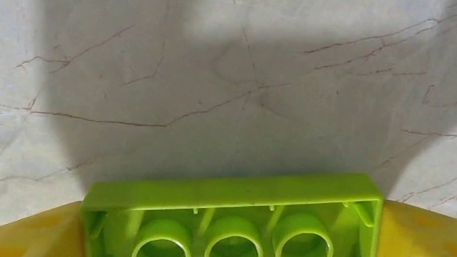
<question>How far are the fingers' ends from the lime green lego at pixel (229, 243)? (Unit: cm) Answer in JSON.</question>
<answer>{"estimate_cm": 0.5}</answer>
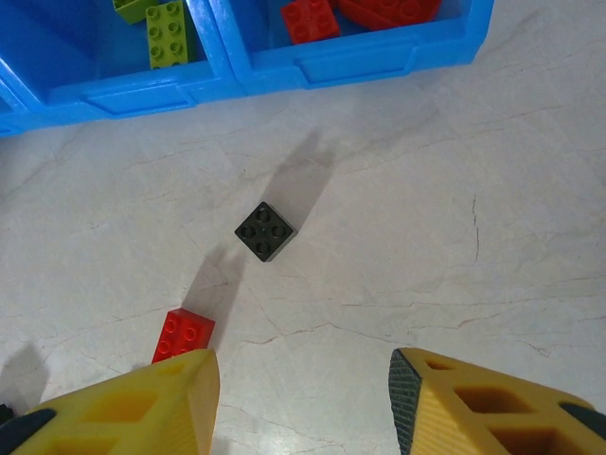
<question>How far are the fingers' ends from the square lego? (Unit: cm) Answer in JSON.</question>
<answer>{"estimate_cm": 17.7}</answer>
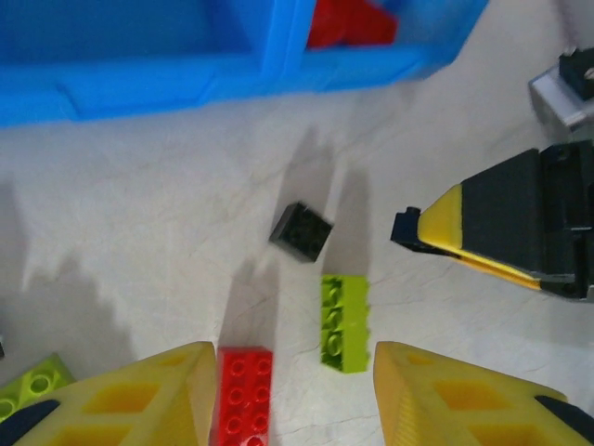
<question>How far are the fingers' ends from the long red brick at pixel (243, 395)? (Unit: cm) Answer in JSON.</question>
<answer>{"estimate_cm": 14.1}</answer>
